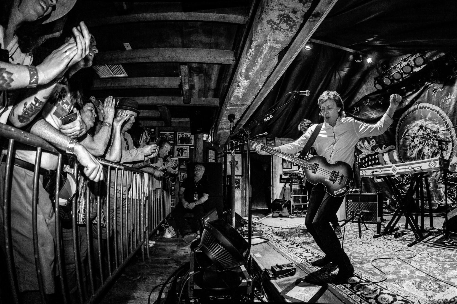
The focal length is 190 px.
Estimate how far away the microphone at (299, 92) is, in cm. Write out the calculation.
Opposite edges: (289, 92), (310, 94)
Real span parallel to the image plane ≈ 23.7 cm
Span in pixels = √((310 − 289)² + (94 − 92)²) = 21 px
Depth = focal length × real span / span in pixels = 190 × 23.7 / 21 = 214.4 cm
